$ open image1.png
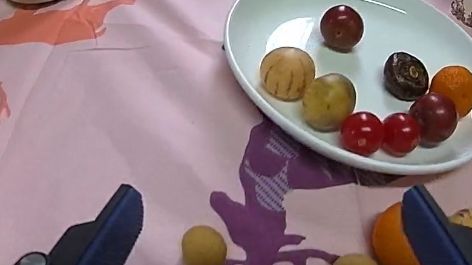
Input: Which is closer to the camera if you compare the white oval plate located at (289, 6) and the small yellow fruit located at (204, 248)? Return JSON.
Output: {"estimate": "small yellow fruit"}
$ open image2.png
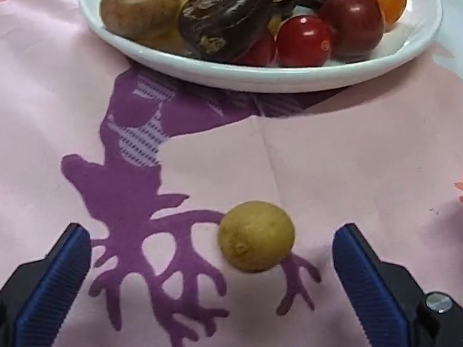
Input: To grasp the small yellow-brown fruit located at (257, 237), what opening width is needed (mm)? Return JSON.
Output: {"estimate_mm": 28}
